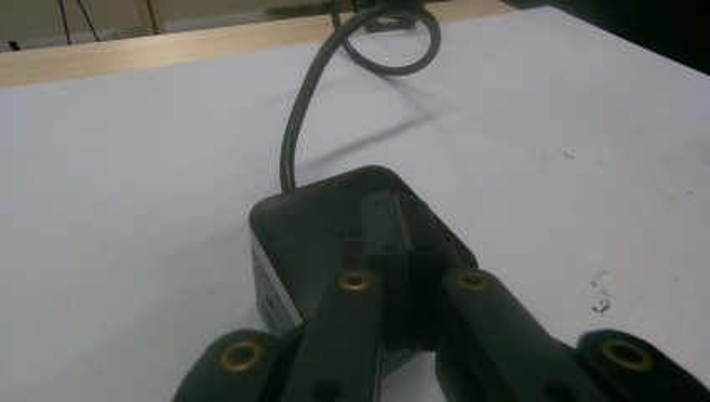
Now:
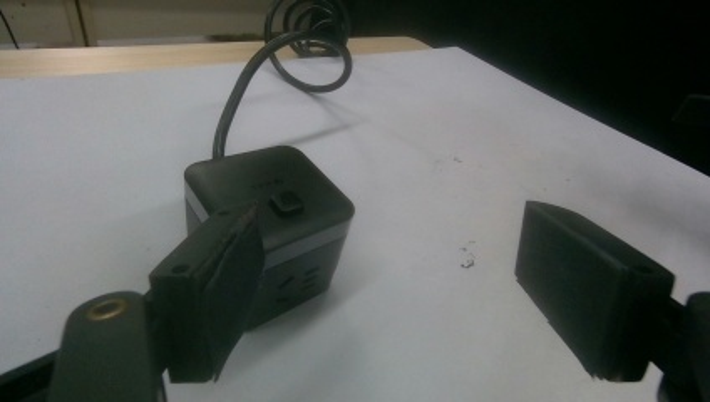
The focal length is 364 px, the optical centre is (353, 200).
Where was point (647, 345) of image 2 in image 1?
on the gripper
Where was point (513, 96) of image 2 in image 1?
[628, 64]
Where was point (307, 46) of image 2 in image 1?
[377, 17]
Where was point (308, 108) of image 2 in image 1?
[384, 94]
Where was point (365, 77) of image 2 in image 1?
[447, 52]
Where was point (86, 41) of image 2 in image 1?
[154, 24]
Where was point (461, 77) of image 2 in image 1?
[560, 45]
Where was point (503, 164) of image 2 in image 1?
[628, 160]
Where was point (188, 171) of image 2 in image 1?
[254, 213]
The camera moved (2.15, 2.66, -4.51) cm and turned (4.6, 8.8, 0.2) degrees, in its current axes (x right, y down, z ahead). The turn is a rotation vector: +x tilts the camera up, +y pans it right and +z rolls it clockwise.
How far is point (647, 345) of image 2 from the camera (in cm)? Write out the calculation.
Match in image 1: it moves with the camera, so can't triangulate
Estimated depth ≈ 6.7 cm
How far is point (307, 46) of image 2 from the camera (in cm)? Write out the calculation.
Match in image 1: (377, 17)
Lens distortion: small
Corrected for the turn = (377, 17) rotated by (-4.6, -8.8, -0.2) degrees = (321, 52)
Shift in x = 321 − 307 = 14 px
Pixels from centre = 321 − 353 = -32 px
Depth = (focal length × move right − pixels from centre × move ahead) / shift = (364 × 2.15 − (-32) × (-4.51)) / 14 = (782.6 − 144.32) / 14 = 638.28 / 14 = 45.6 cm
